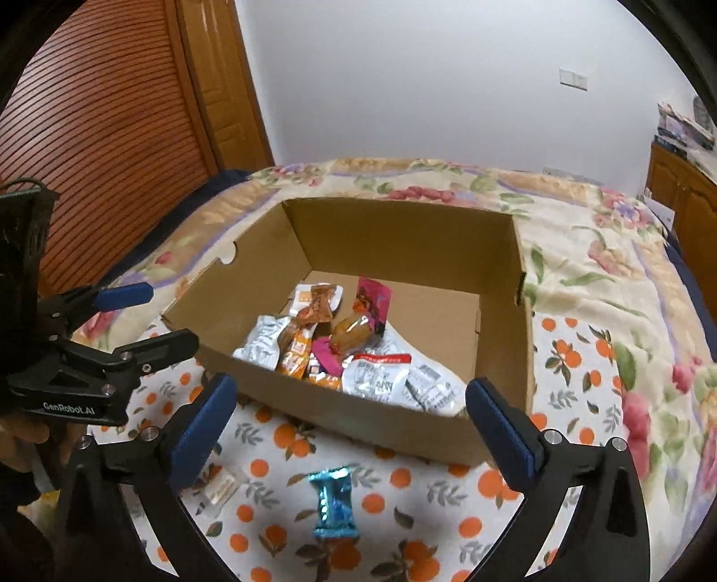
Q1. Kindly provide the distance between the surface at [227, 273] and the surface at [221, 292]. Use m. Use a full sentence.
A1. The real-world distance between the surface at [227, 273] and the surface at [221, 292] is approximately 0.023 m.

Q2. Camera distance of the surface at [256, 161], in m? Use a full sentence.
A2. The camera sees the surface at [256, 161] at a depth of 1.661 m.

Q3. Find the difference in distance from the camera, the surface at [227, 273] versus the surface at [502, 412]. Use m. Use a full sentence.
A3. The front-to-back separation from the surface at [502, 412] back to the surface at [227, 273] is 0.216 m.

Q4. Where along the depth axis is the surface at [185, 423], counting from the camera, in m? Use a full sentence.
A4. From the lens, the surface at [185, 423] is about 0.069 m away.

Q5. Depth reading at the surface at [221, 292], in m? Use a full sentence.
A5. By my estimate, the surface at [221, 292] is 0.288 m from the camera.

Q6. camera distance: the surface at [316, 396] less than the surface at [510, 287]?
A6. yes

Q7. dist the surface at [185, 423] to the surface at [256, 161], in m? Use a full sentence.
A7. The distance separating the surface at [185, 423] and the surface at [256, 161] is roughly 1.961 m.

